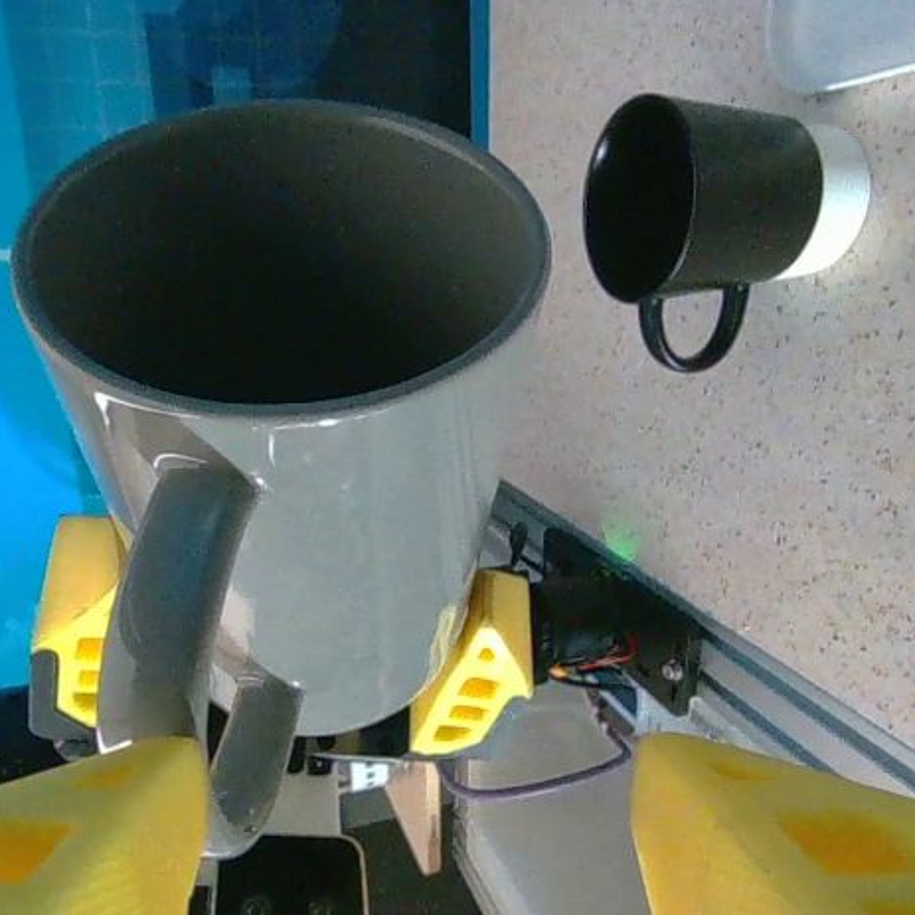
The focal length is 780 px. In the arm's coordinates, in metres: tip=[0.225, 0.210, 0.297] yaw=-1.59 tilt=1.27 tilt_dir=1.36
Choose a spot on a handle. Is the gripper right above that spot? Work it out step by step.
Handle: at (163, 615)
Going straight down, the gripper lands: right of the image
Gap right in the image ≈ -0.012 m
Gap up in the image ≈ 0.019 m
Image right, in the arm's axes = (cos(yaw), sin(yaw)) = (cos(-1.59), sin(-1.59)) = (-0.019, -1.000)
Image up, in the arm's axes = (-sin(yaw), cos(yaw)) = (1.000, -0.019)
Move = gap right × image right + gap up × image up = -0.012 × (-0.019, -1.000) + 0.019 × (1.000, -0.019) = (0.019, 0.012) m
Target = tip + move = (0.225, 0.210) + (0.019, 0.012) = (0.244, 0.222) m
Distance to move = √(0.019² + 0.012²) = 0.022 m
Lined up (within 0.02 m)? 0.022 ≥ 0.02, so no
